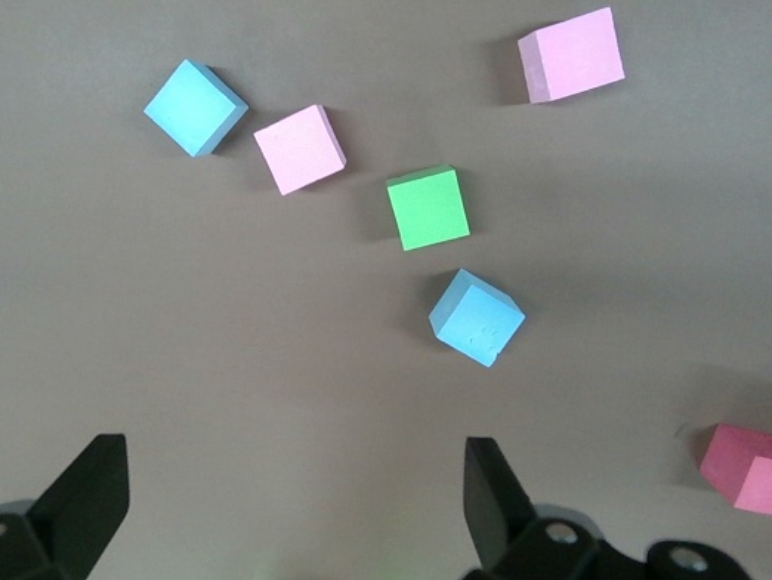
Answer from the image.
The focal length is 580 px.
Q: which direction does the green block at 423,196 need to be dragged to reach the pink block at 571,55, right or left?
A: Right
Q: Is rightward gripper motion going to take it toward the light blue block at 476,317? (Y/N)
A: Y
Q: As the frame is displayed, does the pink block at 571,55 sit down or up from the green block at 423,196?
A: Up
